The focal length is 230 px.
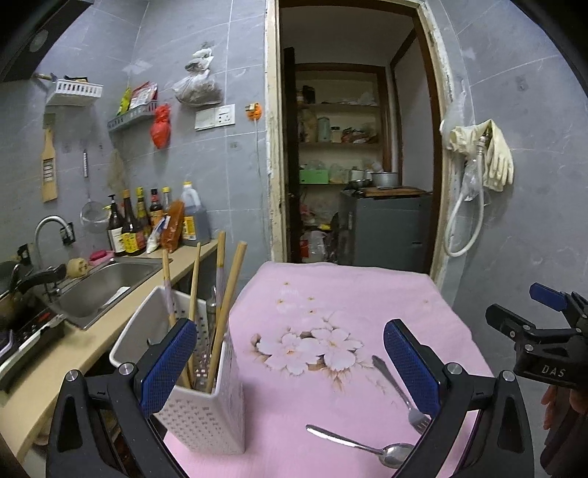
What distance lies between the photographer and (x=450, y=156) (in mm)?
658

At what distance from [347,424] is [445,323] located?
0.290m

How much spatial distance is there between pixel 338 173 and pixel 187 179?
4.830 feet

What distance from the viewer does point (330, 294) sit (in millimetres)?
485

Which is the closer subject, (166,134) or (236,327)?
(236,327)

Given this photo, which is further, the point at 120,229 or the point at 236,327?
the point at 120,229

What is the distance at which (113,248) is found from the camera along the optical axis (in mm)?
753

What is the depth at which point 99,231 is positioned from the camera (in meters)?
0.715

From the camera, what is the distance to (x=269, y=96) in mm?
683

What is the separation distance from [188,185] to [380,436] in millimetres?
904

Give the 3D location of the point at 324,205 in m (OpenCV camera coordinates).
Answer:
(0.306, -0.458, 1.985)

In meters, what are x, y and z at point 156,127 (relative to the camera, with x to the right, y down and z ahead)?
(-0.538, -0.521, 0.682)

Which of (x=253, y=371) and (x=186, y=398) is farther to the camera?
(x=253, y=371)

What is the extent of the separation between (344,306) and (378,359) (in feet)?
0.498

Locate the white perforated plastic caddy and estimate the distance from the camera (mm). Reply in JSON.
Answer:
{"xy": [206, 416], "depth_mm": 135}

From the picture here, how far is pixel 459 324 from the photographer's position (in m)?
0.347

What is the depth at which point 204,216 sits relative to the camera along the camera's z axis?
823 millimetres

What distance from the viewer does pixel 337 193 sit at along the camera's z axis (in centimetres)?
196.5
